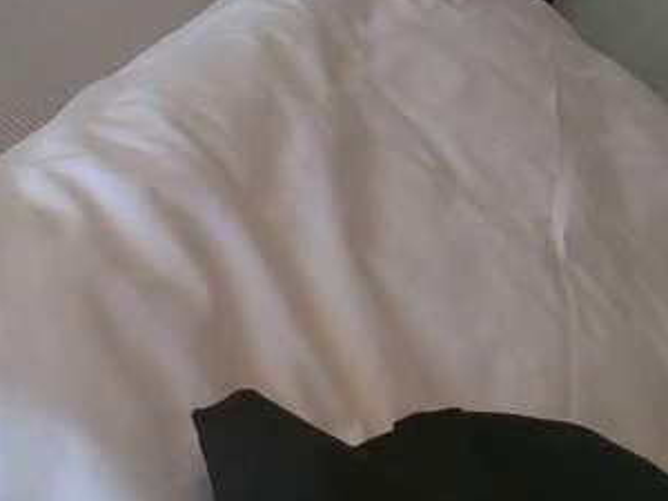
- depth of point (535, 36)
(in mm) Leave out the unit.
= 1211
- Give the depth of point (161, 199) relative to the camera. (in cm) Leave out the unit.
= 41.6
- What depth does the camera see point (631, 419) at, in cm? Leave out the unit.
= 50.7
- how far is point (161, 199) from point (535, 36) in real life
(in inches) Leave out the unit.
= 35.6
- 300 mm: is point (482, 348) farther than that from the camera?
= Yes
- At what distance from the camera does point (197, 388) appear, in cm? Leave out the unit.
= 31.7
